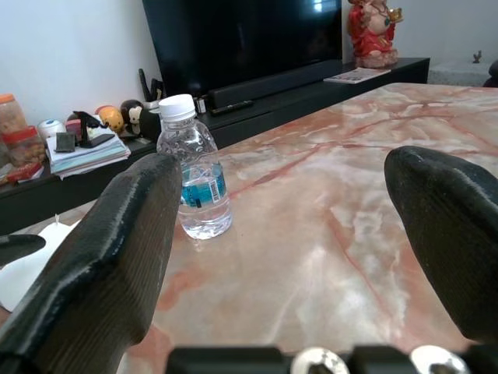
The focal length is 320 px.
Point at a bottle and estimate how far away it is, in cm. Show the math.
Position in the image: (205, 213)
Edge pixels: (170, 97), (215, 236)
Size in the image = sqrt((215 - 170)^2 + (236 - 97)^2) = 146 px
Actual size: about 13.8 cm
Distance = focal length * actual size / size in the image = 320 * 13.8 / 146 = 30.2 cm
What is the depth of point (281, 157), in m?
0.467
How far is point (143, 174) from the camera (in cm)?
7.5
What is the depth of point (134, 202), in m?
0.065
